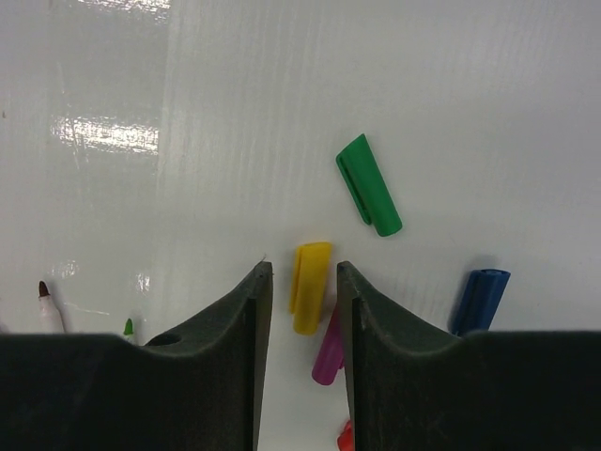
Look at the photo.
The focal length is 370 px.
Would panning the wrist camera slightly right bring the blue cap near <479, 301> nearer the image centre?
yes
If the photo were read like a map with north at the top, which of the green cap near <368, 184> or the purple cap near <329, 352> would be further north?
the green cap
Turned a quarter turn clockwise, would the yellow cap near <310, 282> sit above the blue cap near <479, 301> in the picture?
yes
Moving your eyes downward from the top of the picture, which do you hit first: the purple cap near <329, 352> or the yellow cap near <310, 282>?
the yellow cap
